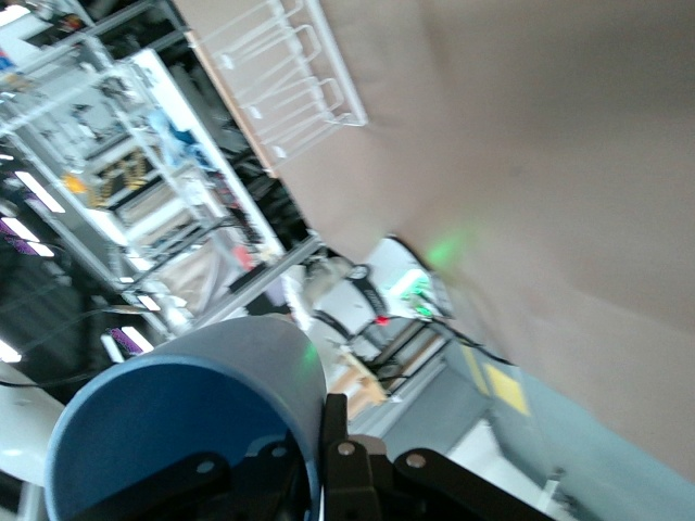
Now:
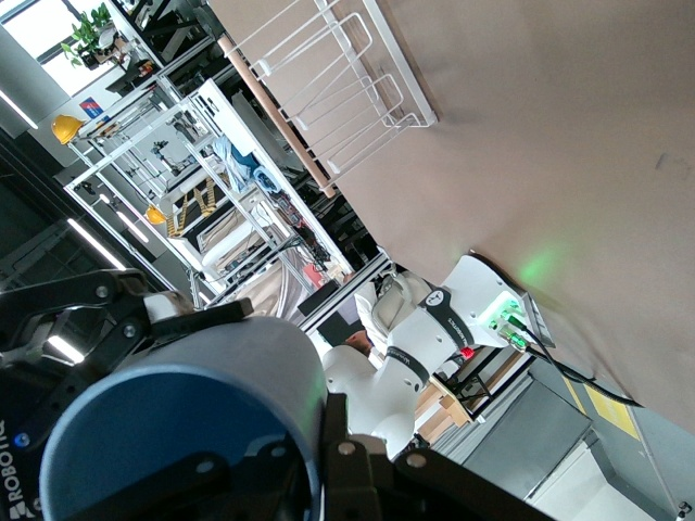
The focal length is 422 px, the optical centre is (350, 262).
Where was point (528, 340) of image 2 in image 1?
[433, 312]
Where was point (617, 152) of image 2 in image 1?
[492, 162]
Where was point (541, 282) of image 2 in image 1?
[444, 263]
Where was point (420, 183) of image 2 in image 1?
[353, 173]
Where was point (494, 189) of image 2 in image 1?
[411, 183]
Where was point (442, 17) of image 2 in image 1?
[376, 43]
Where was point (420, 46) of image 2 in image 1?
[359, 60]
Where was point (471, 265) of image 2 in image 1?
[390, 246]
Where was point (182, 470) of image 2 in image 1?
on the gripper
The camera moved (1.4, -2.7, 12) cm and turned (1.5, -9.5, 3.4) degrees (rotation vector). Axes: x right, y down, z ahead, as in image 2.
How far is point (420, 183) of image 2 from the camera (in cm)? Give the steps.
In image 1: (353, 173)
Lens distortion: small
With the camera's turn undone = (353, 173) rotated by (-1.5, 9.5, -3.4) degrees = (418, 181)
Shift in x = 418 - 420 = -2 px, too small to triangulate
Depth by eye: about 82.5 cm
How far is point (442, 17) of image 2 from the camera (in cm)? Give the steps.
In image 1: (376, 43)
Lens distortion: small
With the camera's turn undone = (376, 43) rotated by (-1.5, 9.5, -3.4) degrees = (434, 49)
Shift in y = 49 - 17 = 32 px
Pixels from centre = 49 - 262 = -213 px
Depth = (focal length * move down - pixels from centre * move ahead) / shift = (422 * (-2.7) - (-213) * 12) / 32 = (-1139.4 - (-2556)) / 32 = 1416.6 / 32 = 44.3 cm
